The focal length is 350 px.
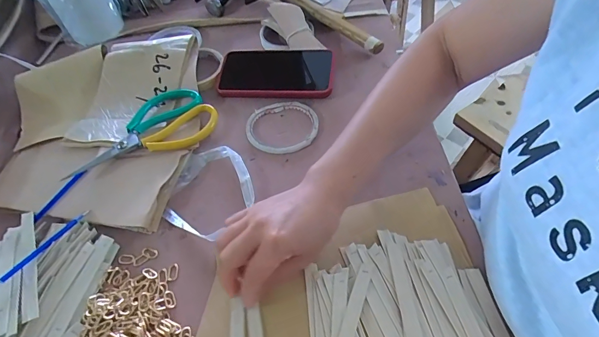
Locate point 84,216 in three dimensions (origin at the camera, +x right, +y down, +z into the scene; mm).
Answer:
(-240, 54, 396)

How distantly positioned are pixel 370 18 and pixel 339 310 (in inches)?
18.07

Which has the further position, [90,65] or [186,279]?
[90,65]

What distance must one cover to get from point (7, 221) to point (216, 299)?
10.59 inches

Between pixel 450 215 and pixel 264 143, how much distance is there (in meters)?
0.232

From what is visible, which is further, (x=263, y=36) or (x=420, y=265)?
(x=263, y=36)

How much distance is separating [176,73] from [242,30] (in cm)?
15.2

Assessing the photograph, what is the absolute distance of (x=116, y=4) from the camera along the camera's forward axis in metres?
0.620

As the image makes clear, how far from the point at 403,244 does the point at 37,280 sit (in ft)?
1.162

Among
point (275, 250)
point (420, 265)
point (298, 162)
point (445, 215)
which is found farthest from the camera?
point (298, 162)

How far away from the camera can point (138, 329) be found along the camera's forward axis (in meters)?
0.319

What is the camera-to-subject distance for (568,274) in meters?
0.213

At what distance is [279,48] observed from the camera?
1.728ft

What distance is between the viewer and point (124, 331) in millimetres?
314

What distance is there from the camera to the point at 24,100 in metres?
0.512

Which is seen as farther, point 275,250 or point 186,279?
point 186,279

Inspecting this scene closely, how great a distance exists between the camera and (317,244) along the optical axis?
12.82 inches

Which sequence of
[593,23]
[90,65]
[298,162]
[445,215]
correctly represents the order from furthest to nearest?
[90,65] > [298,162] > [445,215] > [593,23]

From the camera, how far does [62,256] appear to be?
0.353 meters

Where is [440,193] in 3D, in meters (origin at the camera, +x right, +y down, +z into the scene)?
(0.155, 0.028, 0.391)

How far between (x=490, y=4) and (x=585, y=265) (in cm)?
22.7

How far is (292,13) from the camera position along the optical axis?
1.817 ft

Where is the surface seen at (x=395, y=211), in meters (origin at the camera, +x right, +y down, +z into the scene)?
(0.105, 0.047, 0.385)
